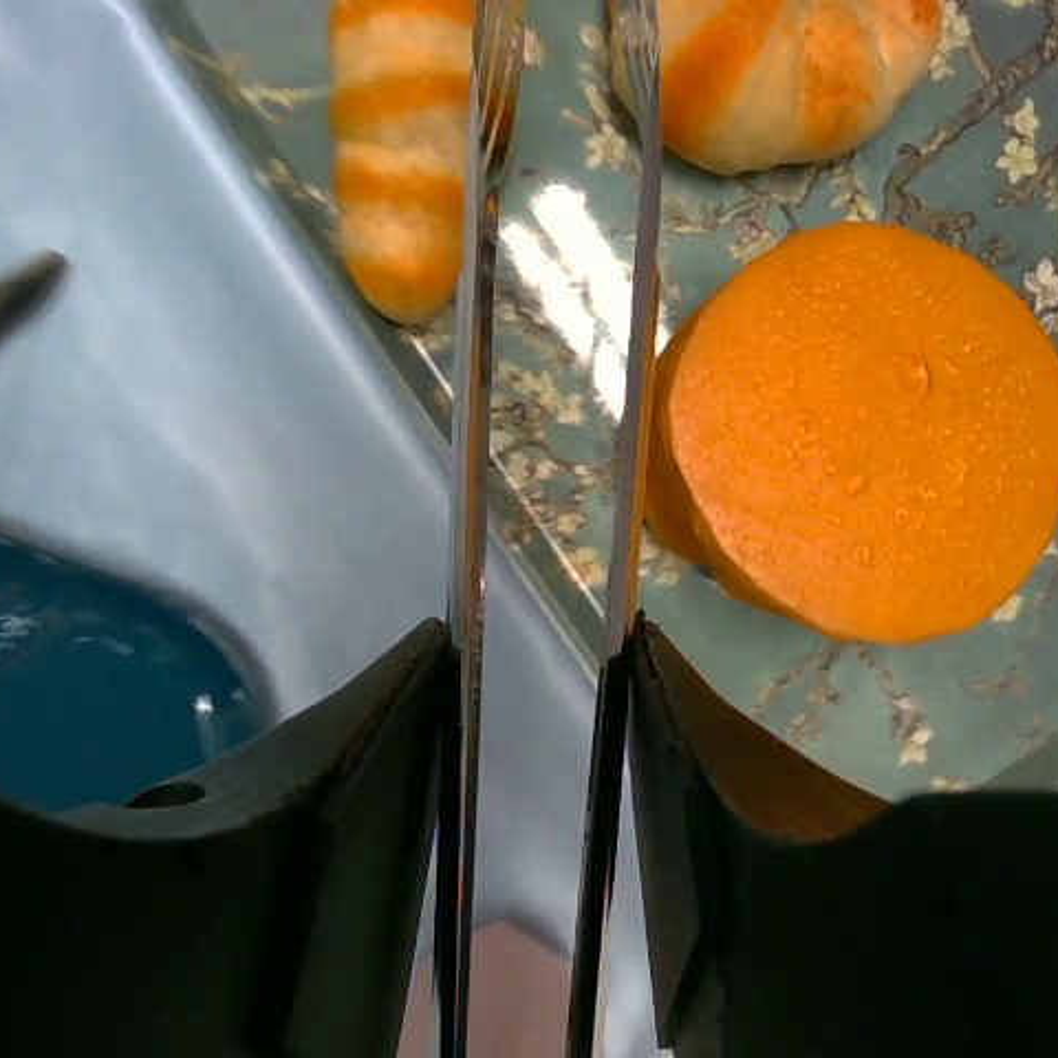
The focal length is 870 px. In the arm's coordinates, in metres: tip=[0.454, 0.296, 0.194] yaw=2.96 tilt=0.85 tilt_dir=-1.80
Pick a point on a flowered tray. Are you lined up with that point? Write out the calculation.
Flowered tray: at (1048, 148)
Where the gripper would land if lowered vertically: (531, 568)
Error right in the image ~ 0.186 m
Error up in the image ~ 0.155 m
Image right, in the arm's axes = (cos(yaw), sin(yaw)) = (cos(2.96), sin(2.96)) = (-0.984, 0.181)
Image up, in the arm's axes = (-sin(yaw), cos(yaw)) = (-0.181, -0.984)
Move = error right * image right + error up * image up = 0.186 * (-0.984, 0.181) + 0.155 * (-0.181, -0.984) = (-0.211, -0.119) m
New position = tip + move = (0.454, 0.296) + (-0.211, -0.119) = (0.243, 0.177) m
Distance to move = sqrt((-0.211)**2 + (-0.119)**2) = 0.242 m
Lined up (within 0.02 m)? 0.242 >= 0.02, so no
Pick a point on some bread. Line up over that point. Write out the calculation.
Bread: at (774, 82)
Where the gripper would land if lowered vertically: (531, 568)
Error right in the image ~ 0.072 m
Error up in the image ~ 0.154 m
Image right, in the arm's axes = (cos(yaw), sin(yaw)) = (cos(2.96), sin(2.96)) = (-0.984, 0.181)
Image up, in the arm's axes = (-sin(yaw), cos(yaw)) = (-0.181, -0.984)
Move = error right * image right + error up * image up = 0.072 * (-0.984, 0.181) + 0.154 * (-0.181, -0.984) = (-0.099, -0.139) m
New position = tip + move = (0.454, 0.296) + (-0.099, -0.139) = (0.355, 0.157) m
Distance to move = sqrt((-0.099)**2 + (-0.139)**2) = 0.171 m
Lined up before the move (within 0.02 m)? 0.171 >= 0.02, so no
